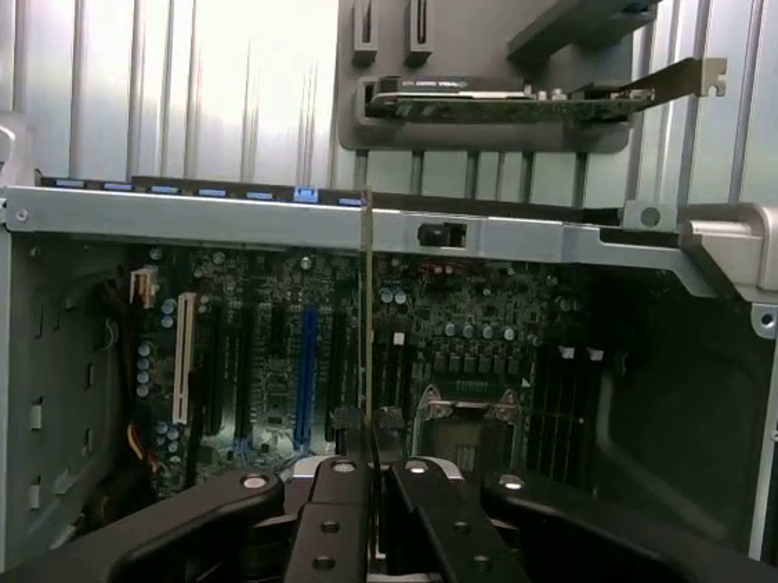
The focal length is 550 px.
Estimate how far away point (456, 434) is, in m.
0.377
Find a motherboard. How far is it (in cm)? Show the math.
Pixel: (250, 335)
Endpoints: (134, 370), (547, 370)
Apparent size = 547 − 134 = 413 px
Actual size ≈ 28.3 cm
Depth = focal length × actual size ÷ apparent size = 550 × 28.3 ÷ 413 = 37.7 cm
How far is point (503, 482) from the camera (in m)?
0.101
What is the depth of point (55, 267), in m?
0.257
